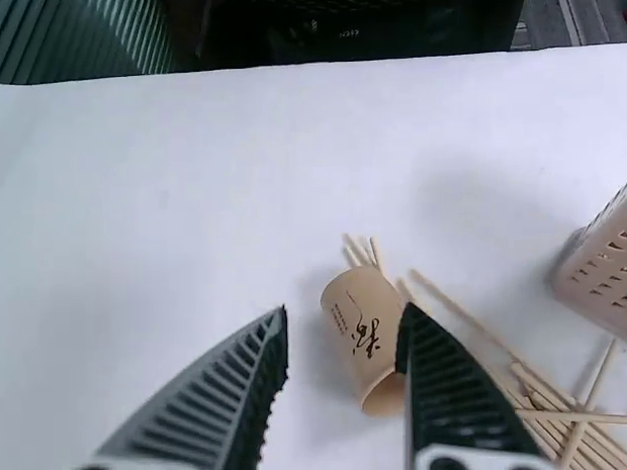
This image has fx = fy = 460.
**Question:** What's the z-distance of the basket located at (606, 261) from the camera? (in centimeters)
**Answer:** About 28.3 cm.

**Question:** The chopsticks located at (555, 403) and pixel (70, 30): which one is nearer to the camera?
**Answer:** The chopsticks located at (555, 403).

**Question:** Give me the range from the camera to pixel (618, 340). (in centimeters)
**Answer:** About 33.1 cm.

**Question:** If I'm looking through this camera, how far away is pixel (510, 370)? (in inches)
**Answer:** About 13.1 in.

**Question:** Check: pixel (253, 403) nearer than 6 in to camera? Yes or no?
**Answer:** Yes.

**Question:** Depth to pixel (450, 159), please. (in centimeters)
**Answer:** About 40.7 cm.

